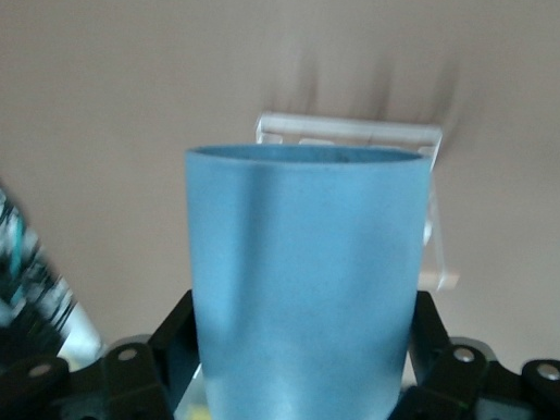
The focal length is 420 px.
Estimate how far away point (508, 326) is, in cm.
81.6
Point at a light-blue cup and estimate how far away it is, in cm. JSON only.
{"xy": [305, 232], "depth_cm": 10.0}
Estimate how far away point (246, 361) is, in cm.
11.2
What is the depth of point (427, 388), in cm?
9.1
